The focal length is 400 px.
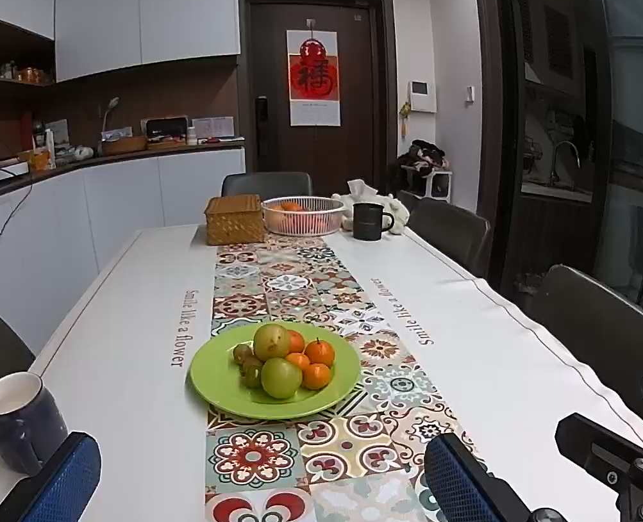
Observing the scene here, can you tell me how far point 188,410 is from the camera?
0.422 meters

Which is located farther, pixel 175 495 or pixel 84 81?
pixel 84 81

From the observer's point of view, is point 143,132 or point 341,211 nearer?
point 341,211

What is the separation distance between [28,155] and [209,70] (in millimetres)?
1132

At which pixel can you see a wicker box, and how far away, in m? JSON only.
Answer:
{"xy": [235, 219], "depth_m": 1.049}

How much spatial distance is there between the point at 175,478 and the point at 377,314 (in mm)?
446

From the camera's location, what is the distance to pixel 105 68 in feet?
5.549

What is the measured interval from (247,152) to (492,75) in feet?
4.721

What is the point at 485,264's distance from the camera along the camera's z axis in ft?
7.214

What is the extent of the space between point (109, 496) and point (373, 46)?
2795mm

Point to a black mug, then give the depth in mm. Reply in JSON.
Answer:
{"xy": [370, 222], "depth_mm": 1108}

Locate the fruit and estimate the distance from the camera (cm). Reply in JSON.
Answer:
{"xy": [282, 366], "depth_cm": 43.9}

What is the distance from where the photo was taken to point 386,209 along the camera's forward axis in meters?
1.234

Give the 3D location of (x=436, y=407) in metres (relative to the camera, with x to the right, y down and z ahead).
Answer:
(0.145, 0.173, 0.446)

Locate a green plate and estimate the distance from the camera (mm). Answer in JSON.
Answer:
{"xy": [216, 385], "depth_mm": 451}

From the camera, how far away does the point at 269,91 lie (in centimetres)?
239.0

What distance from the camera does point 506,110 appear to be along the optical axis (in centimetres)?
188.8

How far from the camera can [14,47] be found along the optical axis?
1.379 m

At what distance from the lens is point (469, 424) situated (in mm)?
418

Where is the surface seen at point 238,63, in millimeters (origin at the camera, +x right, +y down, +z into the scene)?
(-443, -1194, 2102)

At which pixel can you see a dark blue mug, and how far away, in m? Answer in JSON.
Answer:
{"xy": [20, 424], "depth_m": 0.273}

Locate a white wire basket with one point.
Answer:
(304, 216)

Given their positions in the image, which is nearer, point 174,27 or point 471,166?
point 174,27
